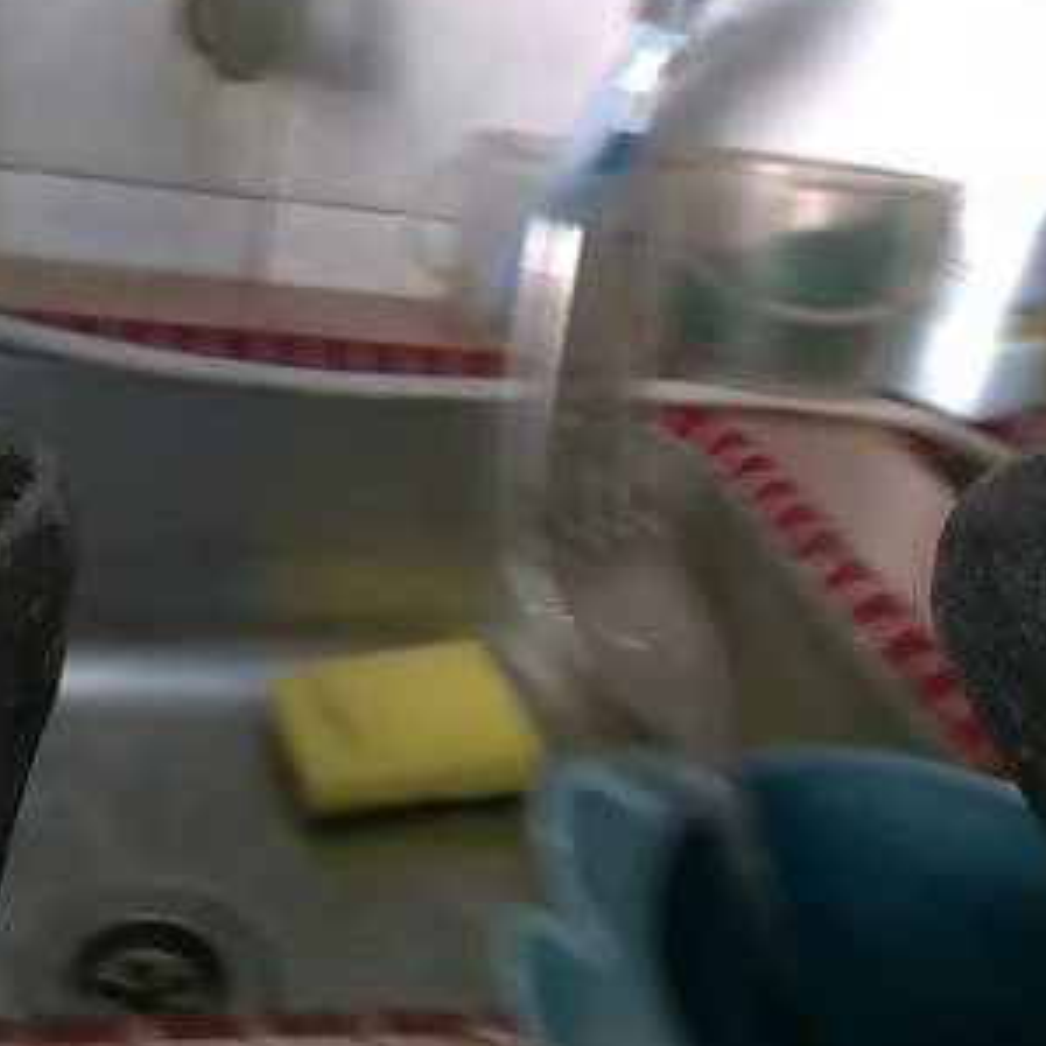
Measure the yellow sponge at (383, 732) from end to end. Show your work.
Real size ≈ 9.6 cm
Opposite edges: (285, 748), (523, 711)
Size in the image = √((523 − 285)² + (748 − 711)²) = 241 px
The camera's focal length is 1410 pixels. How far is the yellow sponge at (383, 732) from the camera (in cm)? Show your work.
Distance from the camera = focal length × real size / size in the image = 1410 × 9.6 / 241 = 56.2 cm
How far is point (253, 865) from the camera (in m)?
0.503
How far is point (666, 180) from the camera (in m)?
0.542
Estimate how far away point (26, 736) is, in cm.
9.3
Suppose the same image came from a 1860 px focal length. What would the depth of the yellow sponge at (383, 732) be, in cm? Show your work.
Distance from the camera = focal length × real size / size in the image = 1860 × 9.6 / 241 = 74.1 cm
